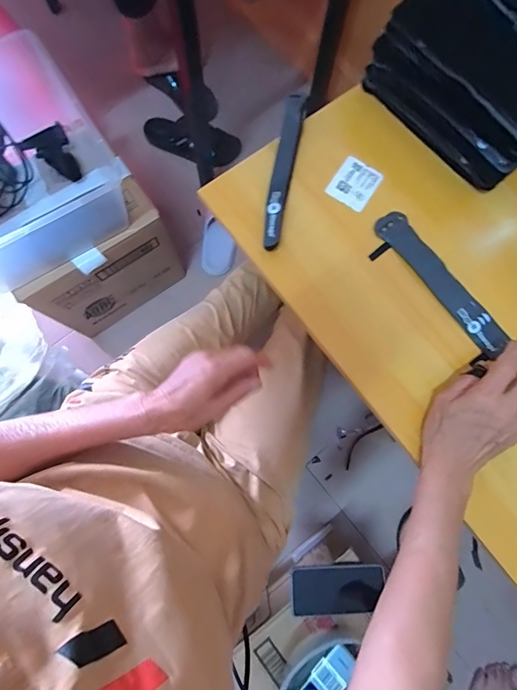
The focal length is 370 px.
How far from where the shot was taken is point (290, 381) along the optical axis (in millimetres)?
522

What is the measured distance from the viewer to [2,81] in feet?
1.981

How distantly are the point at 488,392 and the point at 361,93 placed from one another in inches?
15.04

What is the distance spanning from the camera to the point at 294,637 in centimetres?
63.2

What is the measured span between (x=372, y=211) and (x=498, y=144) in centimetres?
13.6

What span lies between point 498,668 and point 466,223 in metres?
0.926

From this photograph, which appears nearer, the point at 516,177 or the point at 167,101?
the point at 516,177

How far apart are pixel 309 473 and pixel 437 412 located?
55.3 cm

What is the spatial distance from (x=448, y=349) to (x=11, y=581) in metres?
0.419

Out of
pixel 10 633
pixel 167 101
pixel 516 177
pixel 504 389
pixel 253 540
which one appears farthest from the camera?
pixel 167 101

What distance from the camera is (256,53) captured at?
0.908 metres

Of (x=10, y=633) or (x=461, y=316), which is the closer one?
(x=10, y=633)

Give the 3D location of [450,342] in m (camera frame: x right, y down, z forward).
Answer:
(0.212, -0.003, 0.406)

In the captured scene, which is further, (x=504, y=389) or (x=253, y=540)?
(x=253, y=540)

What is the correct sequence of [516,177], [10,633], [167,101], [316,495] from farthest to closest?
[167,101] > [316,495] > [516,177] > [10,633]

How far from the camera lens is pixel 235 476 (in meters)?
0.457

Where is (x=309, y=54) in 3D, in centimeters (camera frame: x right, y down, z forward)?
(13.2, -75.8, 95.9)

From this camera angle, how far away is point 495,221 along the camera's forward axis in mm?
652

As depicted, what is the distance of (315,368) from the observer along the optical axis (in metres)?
0.528

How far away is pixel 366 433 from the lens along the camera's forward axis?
87.1 centimetres

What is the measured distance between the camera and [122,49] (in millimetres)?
1003

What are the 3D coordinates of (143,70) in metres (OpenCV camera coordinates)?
(-0.315, -0.752, 1.009)

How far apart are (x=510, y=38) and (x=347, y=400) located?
672 mm
